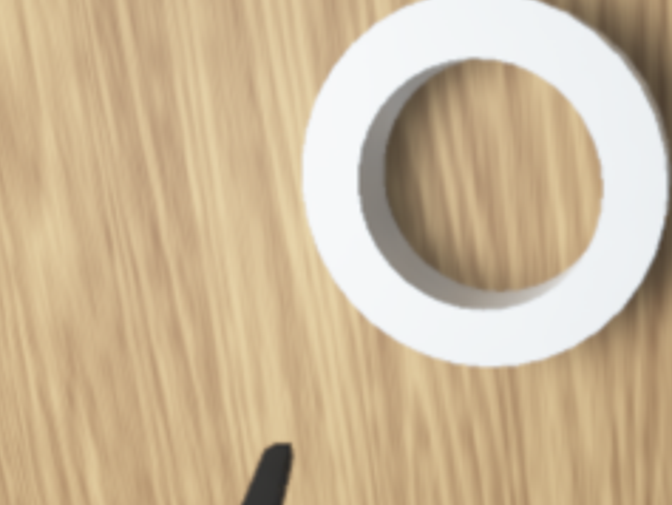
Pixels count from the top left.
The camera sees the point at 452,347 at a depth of 28.3 centimetres.
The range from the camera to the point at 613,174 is 25.2 centimetres.
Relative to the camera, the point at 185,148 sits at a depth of 33.3 centimetres.
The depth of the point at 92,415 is 37.5 centimetres.
